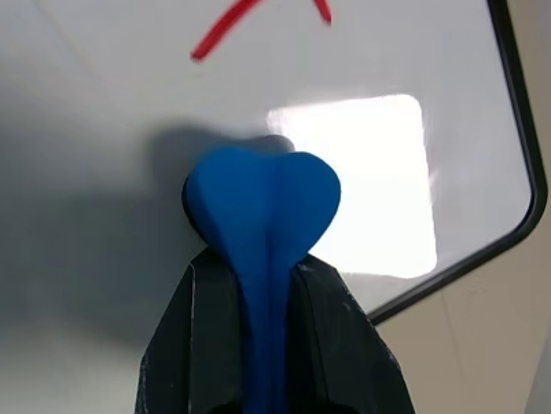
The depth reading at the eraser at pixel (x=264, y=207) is 11.3 centimeters.
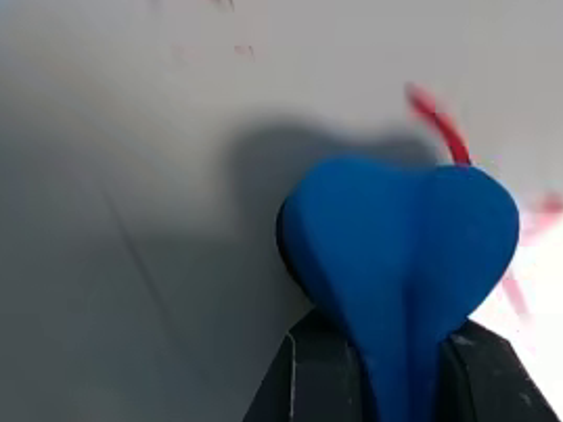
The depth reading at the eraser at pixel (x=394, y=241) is 11.1 centimeters.
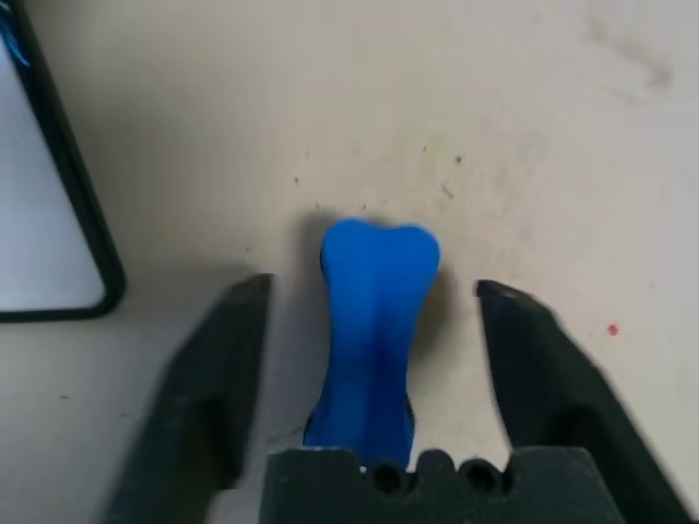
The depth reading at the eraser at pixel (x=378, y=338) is 11.0 centimeters.
